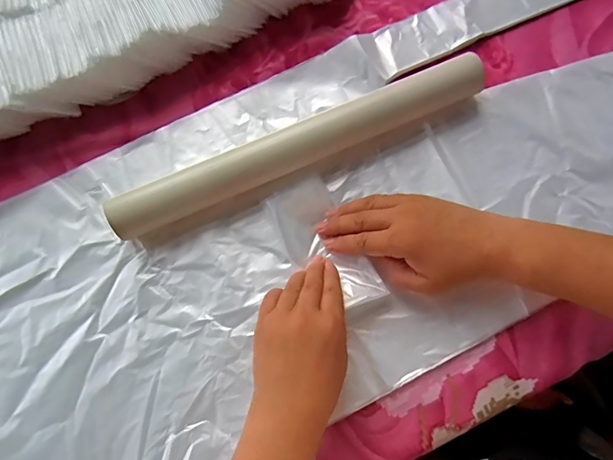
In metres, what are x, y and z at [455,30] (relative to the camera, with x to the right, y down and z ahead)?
(0.151, -0.203, 0.410)

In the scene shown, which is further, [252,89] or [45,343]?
[252,89]

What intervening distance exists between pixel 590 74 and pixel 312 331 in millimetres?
369

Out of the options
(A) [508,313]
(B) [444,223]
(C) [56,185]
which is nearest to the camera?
(B) [444,223]

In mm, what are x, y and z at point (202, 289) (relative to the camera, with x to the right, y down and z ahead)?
(-92, 53, 358)

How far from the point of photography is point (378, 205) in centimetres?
33.7

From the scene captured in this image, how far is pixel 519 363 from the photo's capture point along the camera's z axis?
1.125 feet

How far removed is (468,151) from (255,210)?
0.209m

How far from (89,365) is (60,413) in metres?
0.043

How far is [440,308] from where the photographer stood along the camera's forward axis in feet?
1.142

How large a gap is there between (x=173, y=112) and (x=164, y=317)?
0.198 m

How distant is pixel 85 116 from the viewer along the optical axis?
40.9 cm

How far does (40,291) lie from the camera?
36.0 cm

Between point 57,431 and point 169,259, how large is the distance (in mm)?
164

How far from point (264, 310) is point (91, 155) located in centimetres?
23.8

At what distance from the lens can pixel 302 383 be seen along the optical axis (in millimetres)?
274

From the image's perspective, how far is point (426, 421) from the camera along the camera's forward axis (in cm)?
33.5

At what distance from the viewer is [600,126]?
38.7 centimetres

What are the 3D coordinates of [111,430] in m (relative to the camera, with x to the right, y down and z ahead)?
(-0.160, 0.164, 0.331)

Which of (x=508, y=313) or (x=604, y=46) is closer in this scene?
(x=508, y=313)

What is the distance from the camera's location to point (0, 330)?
1.152ft

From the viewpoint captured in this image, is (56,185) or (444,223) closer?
(444,223)

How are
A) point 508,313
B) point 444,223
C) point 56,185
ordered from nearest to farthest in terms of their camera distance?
point 444,223
point 508,313
point 56,185
